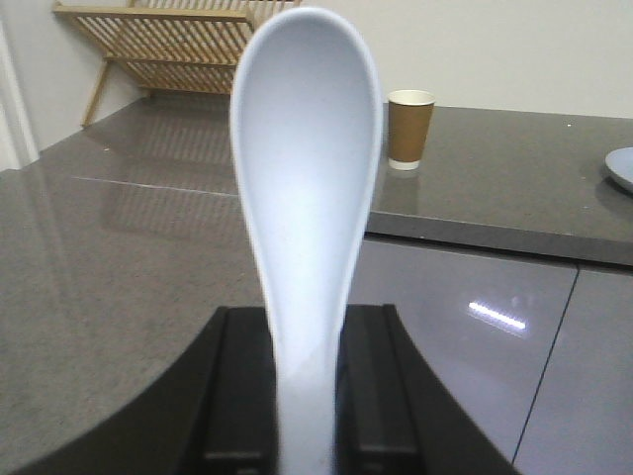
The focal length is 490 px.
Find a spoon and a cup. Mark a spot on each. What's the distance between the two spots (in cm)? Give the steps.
Spoon: at (307, 103), depth ≈ 12.4 cm
Cup: at (409, 106), depth ≈ 84.2 cm
Difference across the image ≈ 24.3 cm
Depth difference = 84.2 - 12.4 = 71.8 cm
Distance = √(difference across the image² + depth difference²) = √(24.3² + 71.8²) = 75.8 cm
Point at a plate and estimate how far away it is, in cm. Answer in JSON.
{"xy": [618, 160], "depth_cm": 88.0}
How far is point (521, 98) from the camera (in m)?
1.190
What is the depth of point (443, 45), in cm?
117.4
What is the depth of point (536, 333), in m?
0.827
